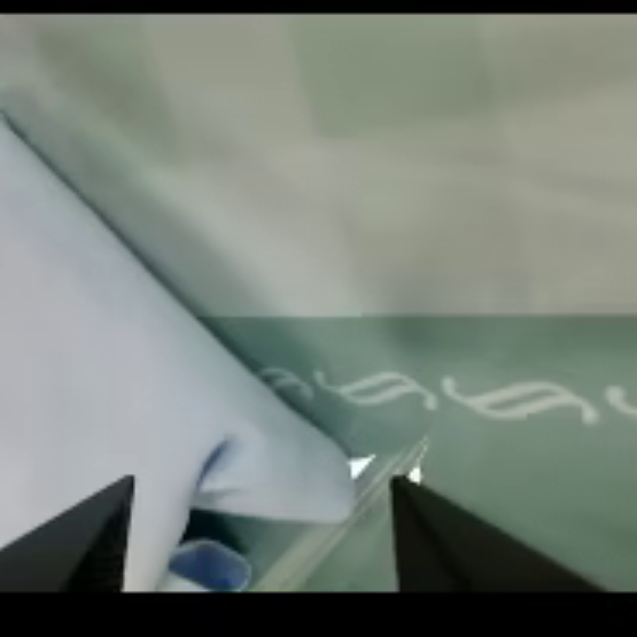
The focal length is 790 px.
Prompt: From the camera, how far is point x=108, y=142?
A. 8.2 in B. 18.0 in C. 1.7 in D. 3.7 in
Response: A. 8.2 in

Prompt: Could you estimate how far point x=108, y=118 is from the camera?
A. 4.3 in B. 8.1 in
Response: B. 8.1 in

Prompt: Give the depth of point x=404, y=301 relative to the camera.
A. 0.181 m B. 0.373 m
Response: A. 0.181 m

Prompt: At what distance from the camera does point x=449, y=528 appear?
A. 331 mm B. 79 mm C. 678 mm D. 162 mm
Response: D. 162 mm

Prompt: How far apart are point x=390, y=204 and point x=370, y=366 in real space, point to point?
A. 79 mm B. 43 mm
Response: B. 43 mm

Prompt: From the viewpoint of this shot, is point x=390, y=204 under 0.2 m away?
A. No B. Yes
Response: B. Yes

